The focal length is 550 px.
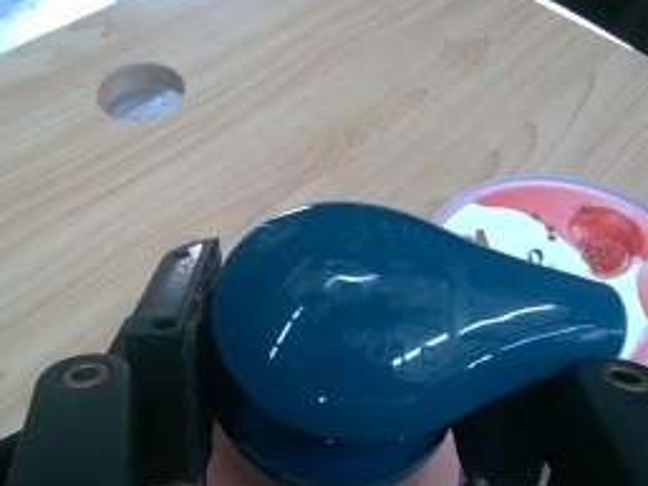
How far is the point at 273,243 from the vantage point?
0.082 meters

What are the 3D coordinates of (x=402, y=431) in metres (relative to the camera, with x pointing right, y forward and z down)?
(0.010, 0.073, 0.025)

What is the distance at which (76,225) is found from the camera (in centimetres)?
25.0

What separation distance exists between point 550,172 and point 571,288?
0.751 ft

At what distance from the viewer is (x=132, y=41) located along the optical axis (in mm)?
332

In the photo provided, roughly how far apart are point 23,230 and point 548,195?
222 millimetres

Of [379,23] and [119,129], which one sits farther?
[379,23]

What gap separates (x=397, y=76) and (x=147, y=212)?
167 mm

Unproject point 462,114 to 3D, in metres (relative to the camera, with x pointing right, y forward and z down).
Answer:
(0.076, 0.314, -0.071)

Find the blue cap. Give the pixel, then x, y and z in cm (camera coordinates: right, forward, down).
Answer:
(392, 331), at (0.9, 7.4, 1.2)

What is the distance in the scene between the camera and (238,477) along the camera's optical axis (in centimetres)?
9.0

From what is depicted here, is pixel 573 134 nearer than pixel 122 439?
No

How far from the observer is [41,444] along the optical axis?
0.057 m

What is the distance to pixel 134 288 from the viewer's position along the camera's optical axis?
0.233 m

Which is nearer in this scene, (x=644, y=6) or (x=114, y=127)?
(x=114, y=127)

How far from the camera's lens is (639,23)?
1.111m

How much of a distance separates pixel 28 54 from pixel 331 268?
32.3 cm

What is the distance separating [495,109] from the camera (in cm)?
31.8
